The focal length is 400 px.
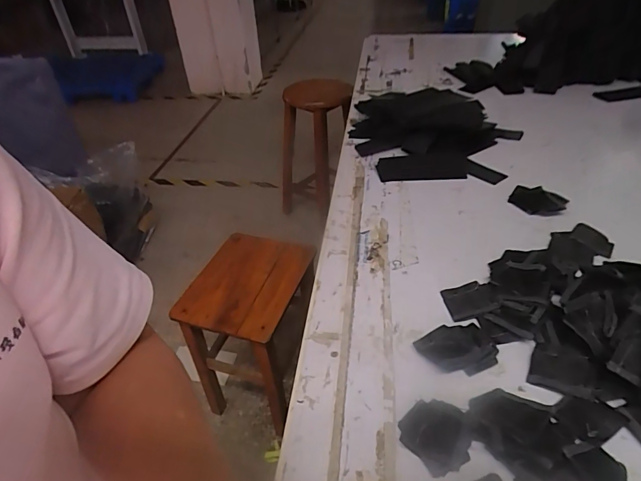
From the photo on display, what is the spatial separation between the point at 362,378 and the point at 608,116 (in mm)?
854

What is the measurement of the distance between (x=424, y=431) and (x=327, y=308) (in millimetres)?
178

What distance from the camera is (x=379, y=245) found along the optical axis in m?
0.575

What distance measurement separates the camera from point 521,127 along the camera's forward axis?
34.24 inches

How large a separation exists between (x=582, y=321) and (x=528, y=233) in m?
0.198

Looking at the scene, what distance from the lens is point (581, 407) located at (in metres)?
0.365

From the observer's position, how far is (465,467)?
13.25 inches

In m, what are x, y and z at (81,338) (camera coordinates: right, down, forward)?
(-0.128, 0.052, 0.216)

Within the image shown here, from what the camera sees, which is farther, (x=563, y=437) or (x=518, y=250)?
(x=518, y=250)

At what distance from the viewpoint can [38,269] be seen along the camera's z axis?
19.6cm

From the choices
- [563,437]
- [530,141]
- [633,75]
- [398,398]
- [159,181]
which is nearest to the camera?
[563,437]

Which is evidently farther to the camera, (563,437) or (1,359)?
(563,437)

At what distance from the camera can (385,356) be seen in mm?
429

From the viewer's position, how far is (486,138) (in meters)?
0.799

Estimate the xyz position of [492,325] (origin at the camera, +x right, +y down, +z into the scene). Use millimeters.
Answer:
(190, 94, 447)

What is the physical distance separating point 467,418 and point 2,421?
33.3cm

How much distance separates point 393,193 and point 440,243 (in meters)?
0.158

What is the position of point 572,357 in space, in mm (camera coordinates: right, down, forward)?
(244, 114, 391)

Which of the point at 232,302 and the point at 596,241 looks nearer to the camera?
the point at 596,241

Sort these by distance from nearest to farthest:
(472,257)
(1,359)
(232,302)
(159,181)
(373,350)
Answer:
1. (1,359)
2. (373,350)
3. (472,257)
4. (232,302)
5. (159,181)

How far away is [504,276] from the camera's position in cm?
48.8

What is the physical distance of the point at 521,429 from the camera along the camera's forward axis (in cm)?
33.7

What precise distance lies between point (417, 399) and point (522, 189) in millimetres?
439
